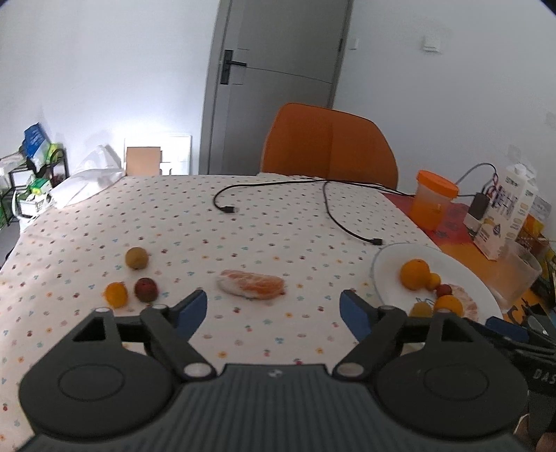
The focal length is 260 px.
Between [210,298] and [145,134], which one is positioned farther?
[145,134]

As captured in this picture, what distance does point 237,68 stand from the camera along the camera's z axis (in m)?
1.423

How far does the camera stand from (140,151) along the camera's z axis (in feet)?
4.856

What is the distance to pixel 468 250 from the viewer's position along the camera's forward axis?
0.467m

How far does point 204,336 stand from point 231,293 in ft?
0.202

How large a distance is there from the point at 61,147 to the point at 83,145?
0.191 m

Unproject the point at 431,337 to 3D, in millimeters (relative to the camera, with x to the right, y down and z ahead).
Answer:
(50, 36, 69)

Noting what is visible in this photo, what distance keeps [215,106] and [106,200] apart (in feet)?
4.447

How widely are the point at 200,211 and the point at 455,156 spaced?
0.991 m

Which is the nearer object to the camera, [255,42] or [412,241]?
[412,241]

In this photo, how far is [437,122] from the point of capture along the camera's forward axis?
91.6cm

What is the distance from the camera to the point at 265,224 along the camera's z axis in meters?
0.404

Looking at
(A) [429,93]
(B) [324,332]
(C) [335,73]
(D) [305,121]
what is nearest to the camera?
(B) [324,332]

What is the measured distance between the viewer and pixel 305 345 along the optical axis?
0.747 feet

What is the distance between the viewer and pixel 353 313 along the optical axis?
0.394 ft

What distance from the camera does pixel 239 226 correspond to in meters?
0.385

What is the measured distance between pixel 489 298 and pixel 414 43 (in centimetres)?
125.9

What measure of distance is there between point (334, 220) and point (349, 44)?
1664mm

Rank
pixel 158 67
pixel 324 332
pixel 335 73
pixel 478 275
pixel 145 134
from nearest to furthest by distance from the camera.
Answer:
pixel 324 332 → pixel 478 275 → pixel 158 67 → pixel 145 134 → pixel 335 73

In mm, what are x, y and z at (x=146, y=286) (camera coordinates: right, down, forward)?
(-130, 59, 229)

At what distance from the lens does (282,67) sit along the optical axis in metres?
1.497

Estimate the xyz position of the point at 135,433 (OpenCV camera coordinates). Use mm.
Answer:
(-28, 41, 33)

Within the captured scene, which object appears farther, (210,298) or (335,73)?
(335,73)
